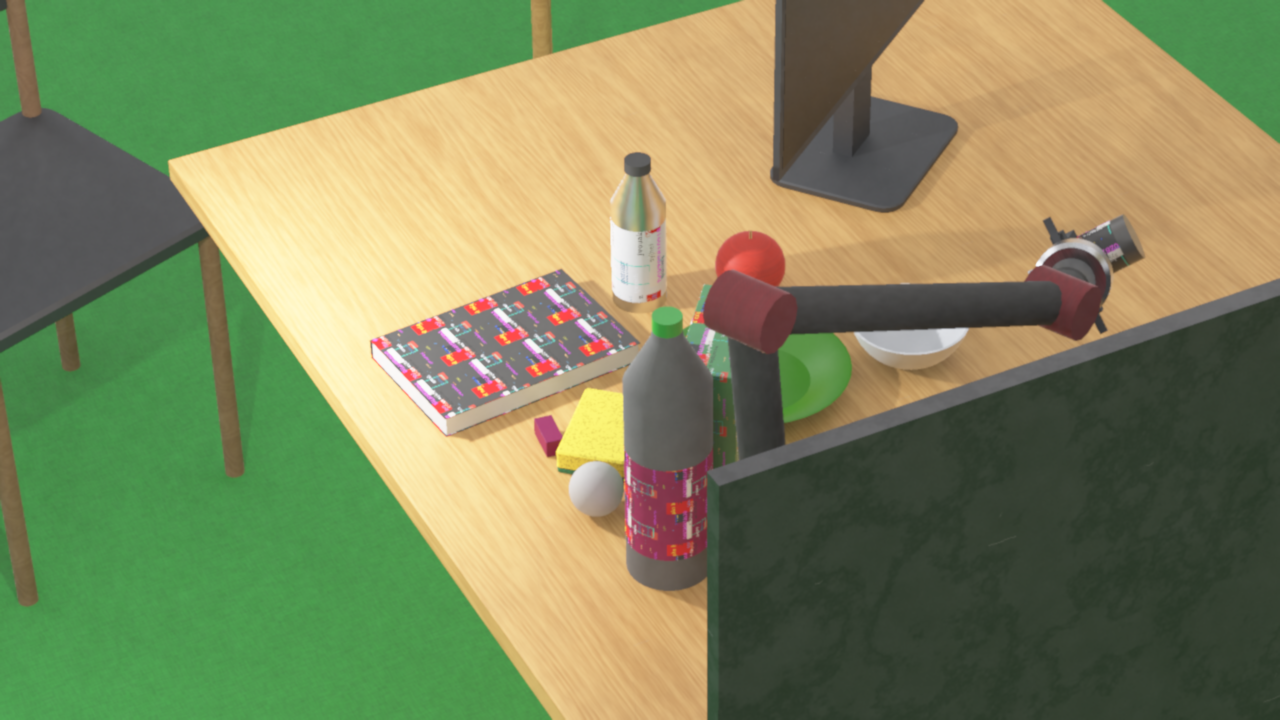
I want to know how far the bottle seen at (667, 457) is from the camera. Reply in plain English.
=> That's 9.9ft.
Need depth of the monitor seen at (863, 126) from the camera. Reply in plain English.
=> It's 12.3ft away.
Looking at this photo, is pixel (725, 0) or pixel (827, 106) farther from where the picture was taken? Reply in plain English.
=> The farther one is pixel (725, 0).
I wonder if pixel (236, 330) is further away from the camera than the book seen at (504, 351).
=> Yes.
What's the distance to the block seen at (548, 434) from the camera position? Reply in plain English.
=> Its depth is about 10.8ft.
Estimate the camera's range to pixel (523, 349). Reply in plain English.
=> About 11.2ft from the camera.
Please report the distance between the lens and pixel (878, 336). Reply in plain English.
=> It's roughly 11.3ft from the lens.
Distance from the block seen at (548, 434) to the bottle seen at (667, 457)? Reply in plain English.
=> Around 1.0ft.
